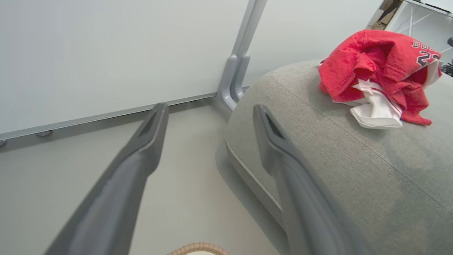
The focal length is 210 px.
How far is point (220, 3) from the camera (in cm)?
58.4
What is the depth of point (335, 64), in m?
0.363
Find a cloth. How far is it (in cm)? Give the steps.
Position in the image: (380, 57)
Edge pixels: (368, 126), (388, 31)
Size in the image = sqrt((388 - 368)^2 + (126 - 31)^2) = 97 px
True size ≈ 16.5 cm
Distance from the camera = focal length * true size / size in the image = 210 * 16.5 / 97 = 35.7 cm
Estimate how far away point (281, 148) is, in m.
0.078
